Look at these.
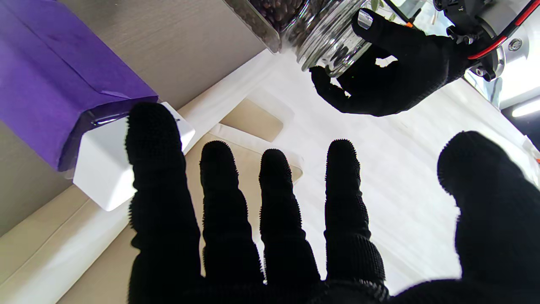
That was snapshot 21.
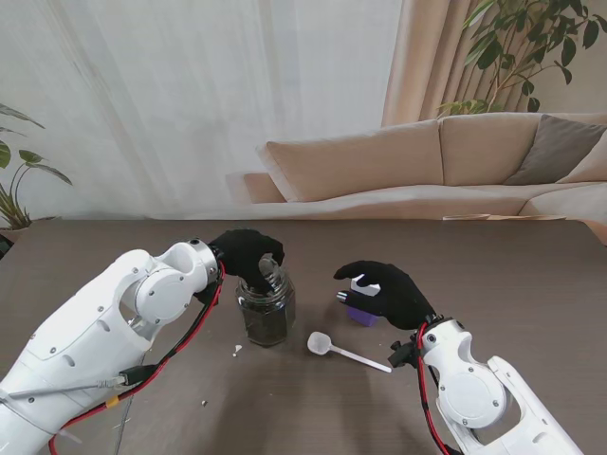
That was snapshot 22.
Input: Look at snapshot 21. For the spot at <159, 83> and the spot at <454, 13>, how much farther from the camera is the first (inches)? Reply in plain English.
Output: The camera's distance to the spot at <159, 83> is greater than its distance to the spot at <454, 13> by 3.9 in.
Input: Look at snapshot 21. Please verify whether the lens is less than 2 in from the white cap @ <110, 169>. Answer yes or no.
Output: No.
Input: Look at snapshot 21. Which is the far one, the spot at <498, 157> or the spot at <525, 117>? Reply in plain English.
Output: Of the spot at <498, 157> and the spot at <525, 117>, the one with the larger depth is the spot at <525, 117>.
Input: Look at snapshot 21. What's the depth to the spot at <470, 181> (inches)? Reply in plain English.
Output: The spot at <470, 181> sits 2.5 in from the camera.
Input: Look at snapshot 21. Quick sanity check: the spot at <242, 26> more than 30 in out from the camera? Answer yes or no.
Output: No.
